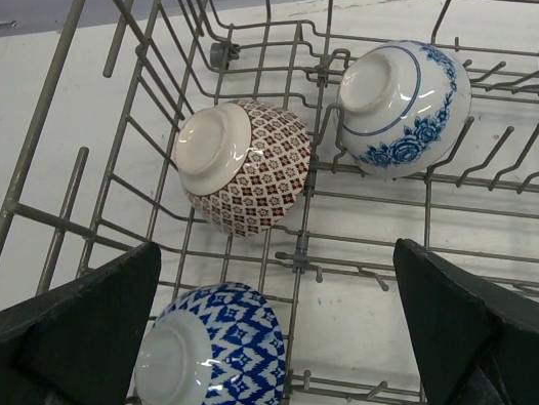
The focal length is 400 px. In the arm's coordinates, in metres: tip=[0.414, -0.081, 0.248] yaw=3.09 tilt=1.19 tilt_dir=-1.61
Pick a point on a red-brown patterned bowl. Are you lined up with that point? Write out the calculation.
Red-brown patterned bowl: at (242, 151)
Going straight down, the gripper lands at: (298, 291)
Offset right in the image ≈ -0.034 m
Offset up in the image ≈ 0.084 m
Image right, in the arm's axes = (cos(yaw), sin(yaw)) = (cos(3.09), sin(3.09)) = (-0.999, 0.052)
Image up, in the arm's axes = (-sin(yaw), cos(yaw)) = (-0.052, -0.999)
Move = offset right · image right + offset up · image up = -0.034 · (-0.999, 0.052) + 0.084 · (-0.052, -0.999) = (0.030, -0.086) m
Target = tip + move = (0.414, -0.081) + (0.030, -0.086) = (0.444, -0.167) m
Distance to move = √(0.030² + (-0.086)²) = 0.091 m
Lined up (within 0.02 m)? 0.091 ≥ 0.02, so no
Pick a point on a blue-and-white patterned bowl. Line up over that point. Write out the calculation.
Blue-and-white patterned bowl: at (403, 96)
Going straight down, the gripper lands at: (298, 291)
Offset right in the image ≈ 0.080 m
Offset up in the image ≈ 0.125 m
Image right, in the arm's axes = (cos(yaw), sin(yaw)) = (cos(3.09), sin(3.09)) = (-0.999, 0.052)
Image up, in the arm's axes = (-sin(yaw), cos(yaw)) = (-0.052, -0.999)
Move = offset right · image right + offset up · image up = 0.080 · (-0.999, 0.052) + 0.125 · (-0.052, -0.999) = (-0.086, -0.121) m
Target = tip + move = (0.414, -0.081) + (-0.086, -0.121) = (0.328, -0.202) m
Distance to move = √((-0.086)² + (-0.121)²) = 0.148 m
Lined up before the move (within 0.02 m)? 0.148 ≥ 0.02, so no
